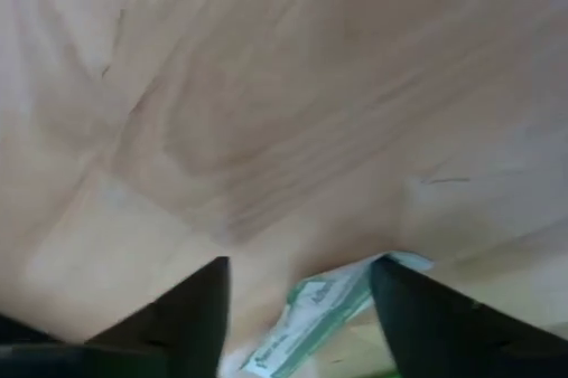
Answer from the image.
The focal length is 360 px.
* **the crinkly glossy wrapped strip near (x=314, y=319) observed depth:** 12 cm
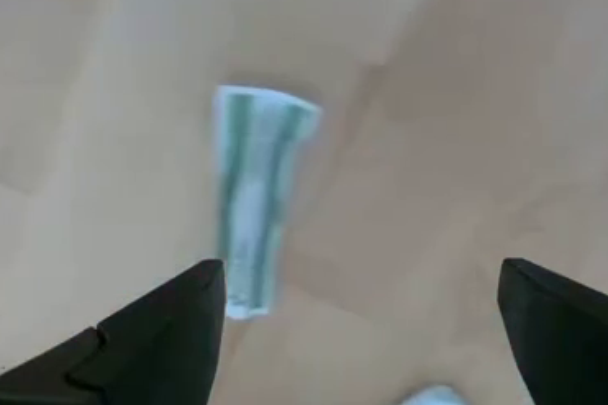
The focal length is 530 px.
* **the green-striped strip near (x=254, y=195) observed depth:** 19 cm
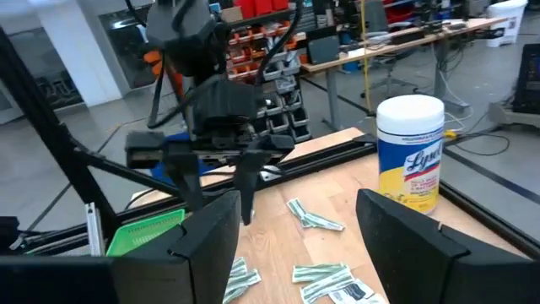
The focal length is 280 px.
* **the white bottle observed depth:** 45 cm
